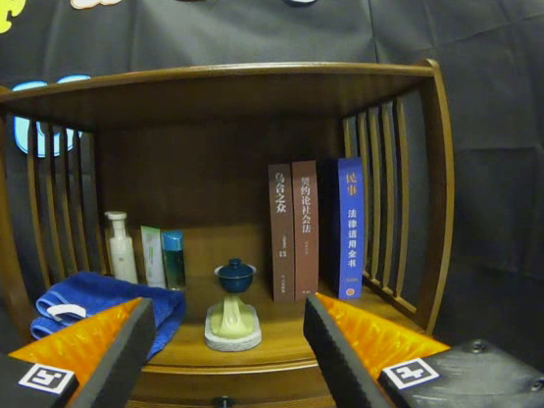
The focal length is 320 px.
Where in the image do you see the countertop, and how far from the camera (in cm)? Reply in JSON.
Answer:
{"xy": [281, 346], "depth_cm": 38.5}

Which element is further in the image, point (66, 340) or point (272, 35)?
point (272, 35)

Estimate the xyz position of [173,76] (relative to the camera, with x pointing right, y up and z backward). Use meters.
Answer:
(-0.096, 0.144, -0.286)

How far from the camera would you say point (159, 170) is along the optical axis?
63.0 cm

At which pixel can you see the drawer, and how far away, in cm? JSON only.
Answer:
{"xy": [222, 389], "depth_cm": 32.9}

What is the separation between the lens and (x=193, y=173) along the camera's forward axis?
638 millimetres

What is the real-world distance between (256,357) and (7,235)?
35.4 centimetres

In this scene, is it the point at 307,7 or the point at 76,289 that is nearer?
the point at 76,289

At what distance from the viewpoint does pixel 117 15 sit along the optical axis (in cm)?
86.8

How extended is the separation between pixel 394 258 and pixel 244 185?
336mm

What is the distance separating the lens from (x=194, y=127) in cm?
62.6

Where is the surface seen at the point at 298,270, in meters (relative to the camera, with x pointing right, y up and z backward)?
(0.045, -0.126, -0.520)

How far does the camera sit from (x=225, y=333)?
1.233 ft

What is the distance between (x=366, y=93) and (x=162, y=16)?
91.9 cm

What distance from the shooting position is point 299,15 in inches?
39.29

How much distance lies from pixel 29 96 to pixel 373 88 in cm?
43.1

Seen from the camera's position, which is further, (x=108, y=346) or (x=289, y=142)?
(x=289, y=142)

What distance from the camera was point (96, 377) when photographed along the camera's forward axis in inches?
2.80

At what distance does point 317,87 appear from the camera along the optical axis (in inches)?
14.63
